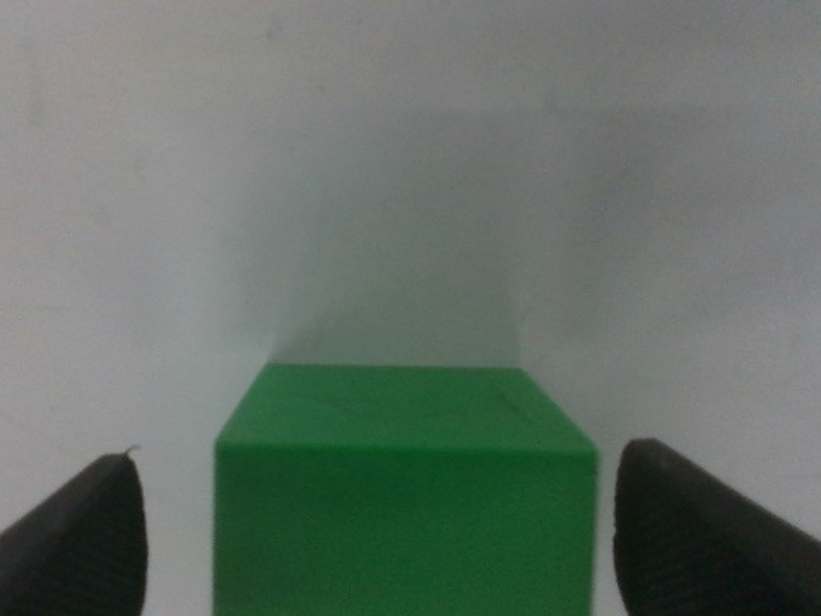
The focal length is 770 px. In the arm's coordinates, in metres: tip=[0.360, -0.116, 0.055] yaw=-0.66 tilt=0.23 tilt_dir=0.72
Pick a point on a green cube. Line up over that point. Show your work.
Green cube: at (404, 498)
Spot straight below the gripper: (377, 510)
Gap right in the image ~ 0.004 m
Gap up in the image ~ 0.005 m
Image right, in the arm's axes = (cos(yaw), sin(yaw)) = (cos(-0.66), sin(-0.66)) = (0.790, -0.613)
Image up, in the arm's axes = (-sin(yaw), cos(yaw)) = (0.613, 0.790)
Move = gap right * image right + gap up * image up = 0.004 * (0.790, -0.613) + 0.005 * (0.613, 0.790) = (0.006, 0.001) m
Goal = tip + move = (0.360, -0.116) + (0.006, 0.001) = (0.366, -0.115) m
Distance to move = sqrt(0.006**2 + 0.001**2) = 0.006 m
Lined up to begin with (within 0.02 m)? 0.006 < 0.02, so yes
